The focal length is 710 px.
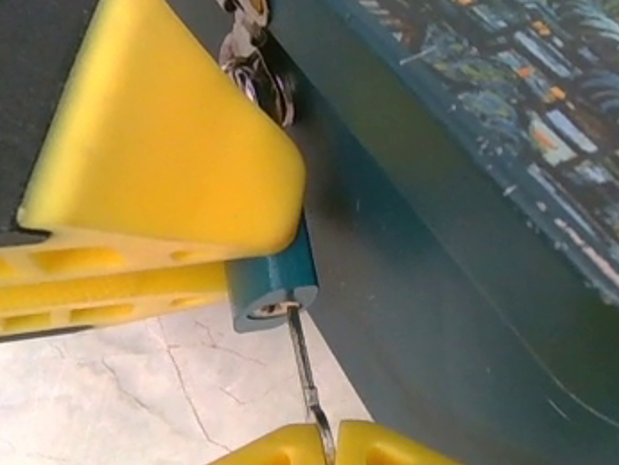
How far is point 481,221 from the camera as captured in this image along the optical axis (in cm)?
8.1

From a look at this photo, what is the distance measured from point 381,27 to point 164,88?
2.9cm

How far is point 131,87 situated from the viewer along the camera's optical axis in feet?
0.271

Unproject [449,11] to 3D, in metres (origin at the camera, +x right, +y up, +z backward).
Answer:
(0.019, 0.029, -0.092)

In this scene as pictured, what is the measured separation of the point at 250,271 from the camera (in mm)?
104

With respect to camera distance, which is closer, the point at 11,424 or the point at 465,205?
the point at 465,205

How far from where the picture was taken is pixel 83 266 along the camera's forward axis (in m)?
0.089

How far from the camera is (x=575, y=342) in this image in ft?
0.242

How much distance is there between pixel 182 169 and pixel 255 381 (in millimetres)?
114

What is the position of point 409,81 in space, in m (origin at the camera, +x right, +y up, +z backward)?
(0.012, 0.018, -0.085)

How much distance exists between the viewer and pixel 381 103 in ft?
0.304

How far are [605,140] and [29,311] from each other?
0.084 m

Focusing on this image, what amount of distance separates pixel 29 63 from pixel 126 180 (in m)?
0.017

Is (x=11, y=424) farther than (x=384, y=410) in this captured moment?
Yes

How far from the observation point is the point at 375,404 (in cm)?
16.8

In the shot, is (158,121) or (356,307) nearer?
(158,121)

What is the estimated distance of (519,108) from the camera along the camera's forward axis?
0.081 m
